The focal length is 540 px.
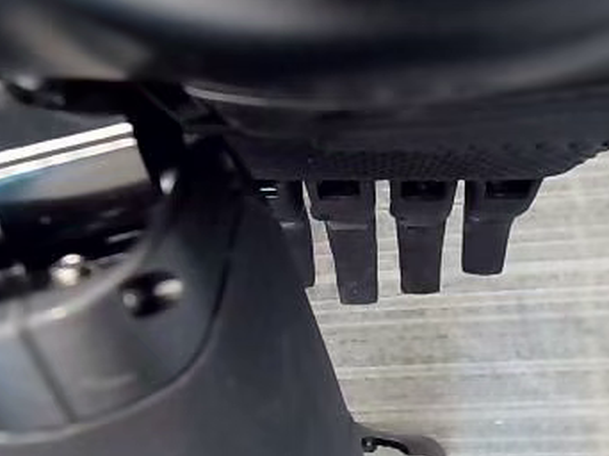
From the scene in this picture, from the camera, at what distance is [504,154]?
0.259 feet

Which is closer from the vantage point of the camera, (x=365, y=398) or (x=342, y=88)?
(x=342, y=88)

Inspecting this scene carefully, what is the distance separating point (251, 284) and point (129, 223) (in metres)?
0.017

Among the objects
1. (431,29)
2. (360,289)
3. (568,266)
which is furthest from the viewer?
(568,266)

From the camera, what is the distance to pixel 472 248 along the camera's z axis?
6.34 inches

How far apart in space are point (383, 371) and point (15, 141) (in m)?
0.580

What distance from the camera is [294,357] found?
0.268 ft

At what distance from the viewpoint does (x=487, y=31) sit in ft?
0.175

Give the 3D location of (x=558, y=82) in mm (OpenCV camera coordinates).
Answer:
(29, -17, 57)

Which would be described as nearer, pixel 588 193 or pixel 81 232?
pixel 81 232

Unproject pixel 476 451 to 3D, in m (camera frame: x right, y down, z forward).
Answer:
(0.185, 0.241, 0.564)

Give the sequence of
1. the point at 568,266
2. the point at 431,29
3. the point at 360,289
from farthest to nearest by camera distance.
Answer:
the point at 568,266 > the point at 360,289 > the point at 431,29

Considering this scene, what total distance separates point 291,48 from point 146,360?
0.038 m

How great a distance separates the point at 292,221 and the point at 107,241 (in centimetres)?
6.4

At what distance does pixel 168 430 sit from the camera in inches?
2.66

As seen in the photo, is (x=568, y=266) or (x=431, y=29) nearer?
(x=431, y=29)

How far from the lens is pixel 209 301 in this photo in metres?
0.067

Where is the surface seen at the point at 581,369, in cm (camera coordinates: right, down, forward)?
(29.8, 15.4, 54.5)

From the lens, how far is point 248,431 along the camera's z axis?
0.073 meters

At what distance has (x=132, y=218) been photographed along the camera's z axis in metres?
0.066

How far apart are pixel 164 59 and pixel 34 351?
33mm

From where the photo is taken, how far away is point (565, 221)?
1.884 feet

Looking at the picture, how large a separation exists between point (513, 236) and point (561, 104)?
56.4 centimetres
